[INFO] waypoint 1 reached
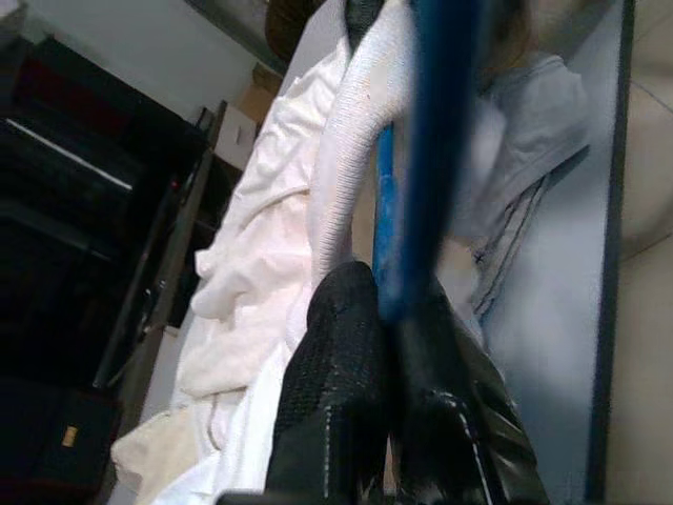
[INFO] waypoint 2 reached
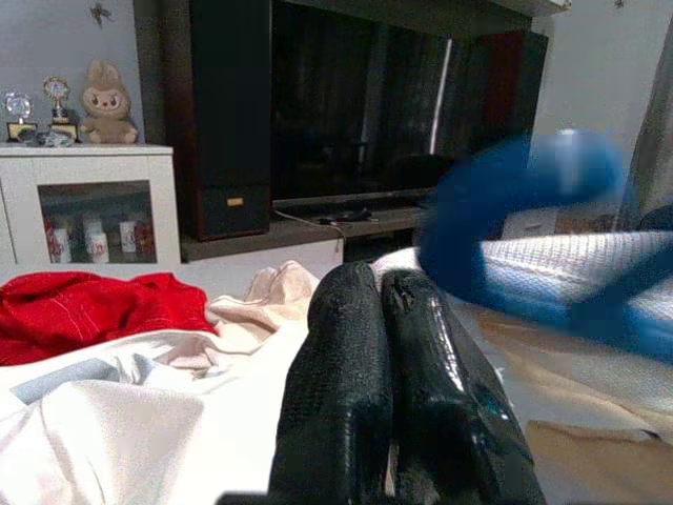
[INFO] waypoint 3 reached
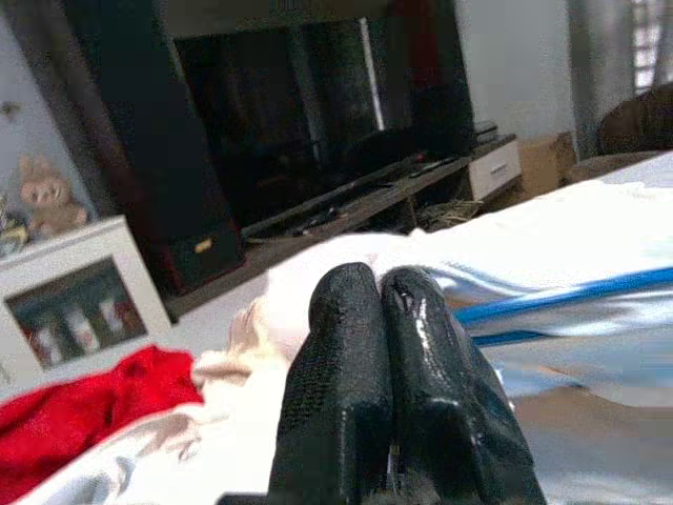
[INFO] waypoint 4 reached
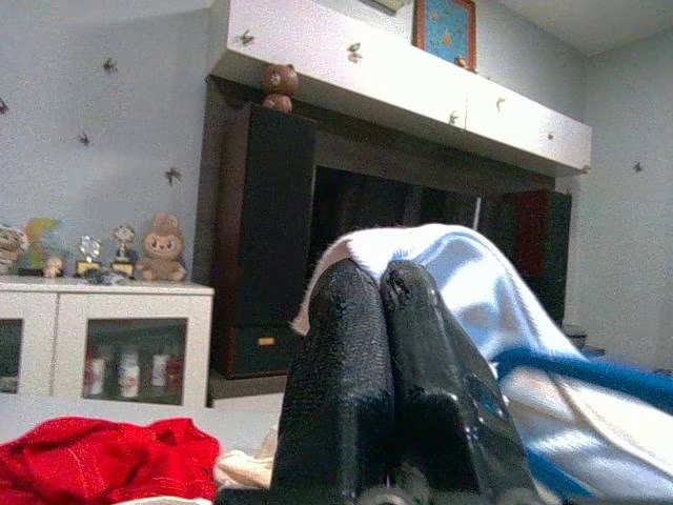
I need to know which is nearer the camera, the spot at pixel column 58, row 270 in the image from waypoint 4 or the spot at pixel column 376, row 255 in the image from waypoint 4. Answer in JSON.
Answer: {"answer": "spot at pixel column 376, row 255 in the image from waypoint 4"}
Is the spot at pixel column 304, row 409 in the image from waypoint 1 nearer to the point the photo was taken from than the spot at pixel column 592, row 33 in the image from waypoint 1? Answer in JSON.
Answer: {"answer": true}
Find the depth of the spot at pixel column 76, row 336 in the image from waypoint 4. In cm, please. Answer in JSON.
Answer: {"answer_cm": 101.0}
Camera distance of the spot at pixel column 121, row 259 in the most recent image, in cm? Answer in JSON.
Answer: {"answer_cm": 131.9}
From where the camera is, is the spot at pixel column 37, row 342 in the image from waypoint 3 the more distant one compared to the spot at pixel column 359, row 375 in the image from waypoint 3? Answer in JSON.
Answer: {"answer": true}
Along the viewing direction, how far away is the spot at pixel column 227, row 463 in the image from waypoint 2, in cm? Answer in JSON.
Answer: {"answer_cm": 20.1}
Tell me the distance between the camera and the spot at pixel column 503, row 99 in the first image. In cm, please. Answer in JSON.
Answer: {"answer_cm": 30.0}
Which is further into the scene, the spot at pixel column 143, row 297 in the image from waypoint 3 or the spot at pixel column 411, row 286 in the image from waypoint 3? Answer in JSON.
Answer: {"answer": "spot at pixel column 143, row 297 in the image from waypoint 3"}
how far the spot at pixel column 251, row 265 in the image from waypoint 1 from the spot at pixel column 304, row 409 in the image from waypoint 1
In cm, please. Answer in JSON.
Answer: {"answer_cm": 43.2}
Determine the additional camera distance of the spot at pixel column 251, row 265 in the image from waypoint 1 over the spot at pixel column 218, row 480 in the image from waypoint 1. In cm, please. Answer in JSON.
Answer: {"answer_cm": 19.7}
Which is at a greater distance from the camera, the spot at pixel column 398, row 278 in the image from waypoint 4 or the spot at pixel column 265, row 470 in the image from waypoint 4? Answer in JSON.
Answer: {"answer": "spot at pixel column 265, row 470 in the image from waypoint 4"}
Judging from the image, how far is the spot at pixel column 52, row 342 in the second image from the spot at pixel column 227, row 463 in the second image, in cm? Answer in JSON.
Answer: {"answer_cm": 29.6}
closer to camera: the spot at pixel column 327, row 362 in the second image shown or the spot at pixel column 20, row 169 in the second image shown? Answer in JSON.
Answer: {"answer": "spot at pixel column 327, row 362 in the second image shown"}
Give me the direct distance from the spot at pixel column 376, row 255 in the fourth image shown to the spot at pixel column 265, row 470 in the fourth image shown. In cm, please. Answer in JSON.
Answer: {"answer_cm": 46.6}
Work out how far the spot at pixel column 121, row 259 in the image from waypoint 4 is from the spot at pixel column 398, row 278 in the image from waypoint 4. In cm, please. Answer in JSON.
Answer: {"answer_cm": 141.4}
